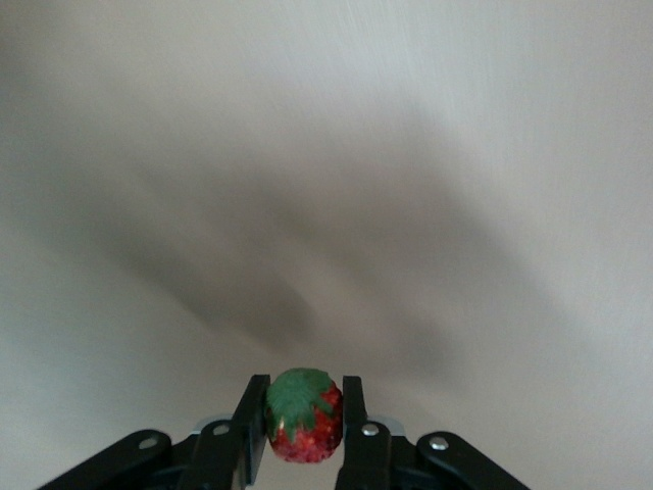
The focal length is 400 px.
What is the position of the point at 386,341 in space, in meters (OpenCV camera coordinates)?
(0.025, 0.041, 0.177)

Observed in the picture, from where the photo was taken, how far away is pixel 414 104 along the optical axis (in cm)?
14.5

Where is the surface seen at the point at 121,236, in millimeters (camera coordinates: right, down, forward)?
(-91, -6, 173)

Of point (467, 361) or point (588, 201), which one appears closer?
point (588, 201)

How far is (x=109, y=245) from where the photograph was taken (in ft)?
0.572

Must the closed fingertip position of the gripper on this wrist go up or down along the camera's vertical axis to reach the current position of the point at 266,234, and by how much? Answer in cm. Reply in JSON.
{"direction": "up", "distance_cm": 6.9}

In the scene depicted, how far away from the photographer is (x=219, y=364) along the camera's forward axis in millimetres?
189

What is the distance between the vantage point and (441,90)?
0.142m

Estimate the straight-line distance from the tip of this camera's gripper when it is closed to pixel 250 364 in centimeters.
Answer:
3.7

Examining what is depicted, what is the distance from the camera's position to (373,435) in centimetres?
11.4

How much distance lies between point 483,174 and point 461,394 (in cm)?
10.1

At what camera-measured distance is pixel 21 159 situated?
0.543ft

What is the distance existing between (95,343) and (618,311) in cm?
23.7

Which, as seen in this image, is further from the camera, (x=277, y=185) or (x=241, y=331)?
(x=241, y=331)

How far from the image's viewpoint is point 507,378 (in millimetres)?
177

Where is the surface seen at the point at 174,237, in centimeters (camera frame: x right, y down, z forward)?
(-6.7, -0.5, 17.0)

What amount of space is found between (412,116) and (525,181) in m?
0.050

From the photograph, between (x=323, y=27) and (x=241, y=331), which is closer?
(x=323, y=27)

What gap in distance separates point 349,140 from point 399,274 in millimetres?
58

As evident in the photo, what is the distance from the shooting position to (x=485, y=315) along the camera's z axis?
0.554 ft

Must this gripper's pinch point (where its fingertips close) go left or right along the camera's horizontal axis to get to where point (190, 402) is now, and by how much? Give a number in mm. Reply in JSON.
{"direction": "left", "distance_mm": 60}

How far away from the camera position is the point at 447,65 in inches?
5.50

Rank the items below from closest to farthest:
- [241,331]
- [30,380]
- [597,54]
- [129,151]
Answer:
[597,54] < [129,151] < [241,331] < [30,380]

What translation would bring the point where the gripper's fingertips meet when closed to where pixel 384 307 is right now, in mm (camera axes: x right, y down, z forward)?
(34, -37, 8)

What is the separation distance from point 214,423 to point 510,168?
0.446 feet

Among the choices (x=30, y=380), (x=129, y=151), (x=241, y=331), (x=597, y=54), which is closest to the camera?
(x=597, y=54)

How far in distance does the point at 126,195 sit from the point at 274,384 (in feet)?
0.330
